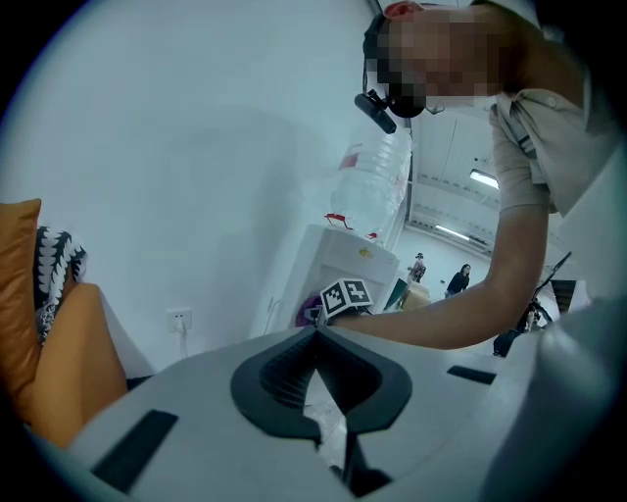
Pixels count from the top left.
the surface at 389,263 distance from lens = 45.6 cm
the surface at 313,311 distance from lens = 35.2 cm
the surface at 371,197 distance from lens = 45.2 cm
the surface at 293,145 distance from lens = 49.9 cm
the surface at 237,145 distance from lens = 35.5 cm
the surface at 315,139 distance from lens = 57.0 cm
